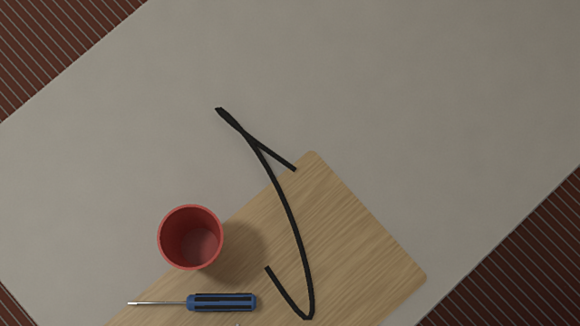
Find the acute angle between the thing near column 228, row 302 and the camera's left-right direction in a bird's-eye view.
1 degree
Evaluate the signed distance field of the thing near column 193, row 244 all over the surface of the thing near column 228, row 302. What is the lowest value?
2.9 centimeters
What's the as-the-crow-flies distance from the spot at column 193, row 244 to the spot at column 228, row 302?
8.2 centimeters
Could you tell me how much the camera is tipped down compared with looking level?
78 degrees
